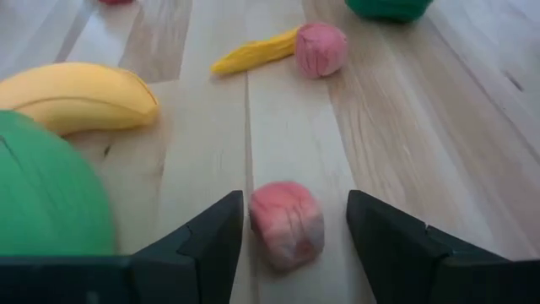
[request] Which way should the banana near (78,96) slide to get farther from the centre of the photo, left or right?
[reply] left
[request] Imagine wiping the image blank with a sideways stroke beginning at the left border. Does the banana vanish ahead of the centre point?
[reply] yes
